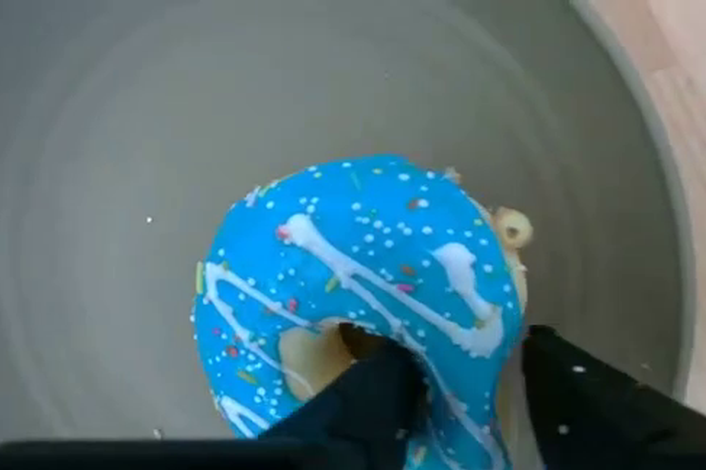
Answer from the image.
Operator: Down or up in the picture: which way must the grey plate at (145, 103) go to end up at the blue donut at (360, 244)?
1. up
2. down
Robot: 2.
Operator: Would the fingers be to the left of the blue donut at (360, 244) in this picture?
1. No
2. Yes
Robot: 1.
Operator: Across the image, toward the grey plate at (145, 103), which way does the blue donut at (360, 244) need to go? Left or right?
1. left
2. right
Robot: 1.
